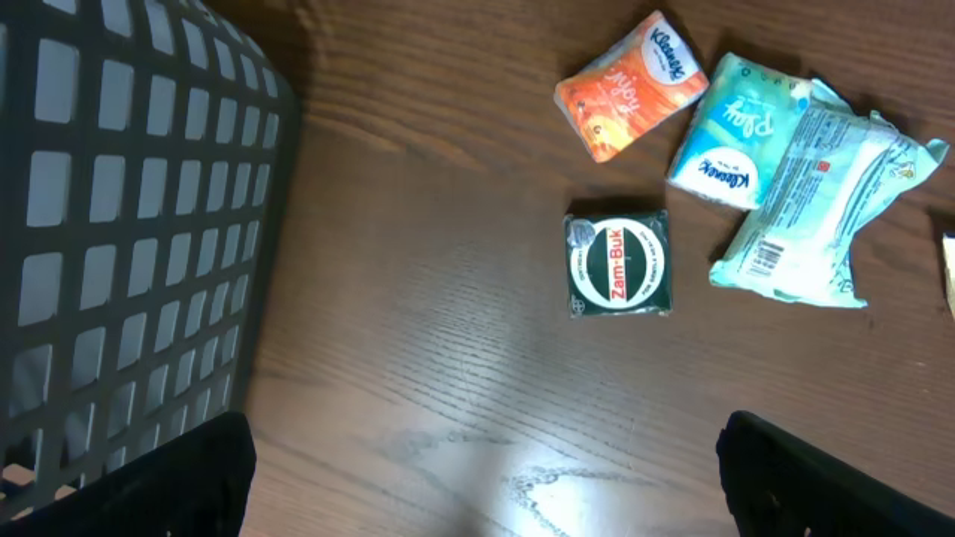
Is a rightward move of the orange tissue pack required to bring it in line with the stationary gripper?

No.

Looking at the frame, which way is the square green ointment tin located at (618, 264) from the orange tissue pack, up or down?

Down.

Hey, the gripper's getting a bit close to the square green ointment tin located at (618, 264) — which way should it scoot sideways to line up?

Right.

